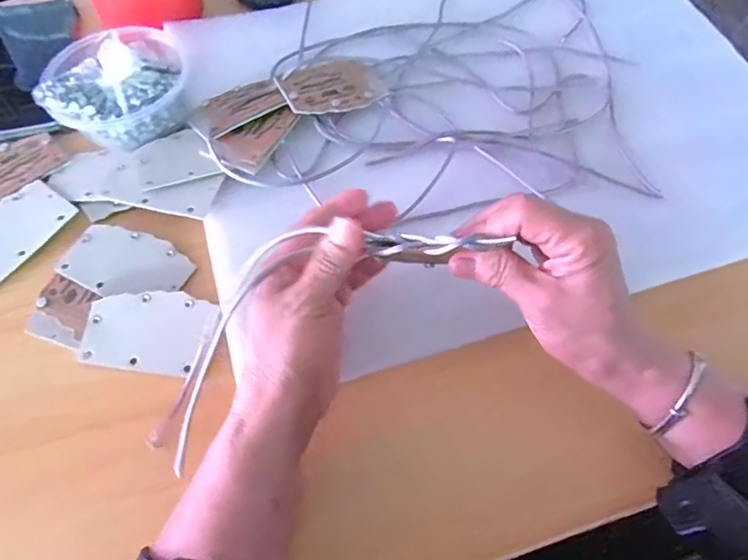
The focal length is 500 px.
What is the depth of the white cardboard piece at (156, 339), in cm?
33.9
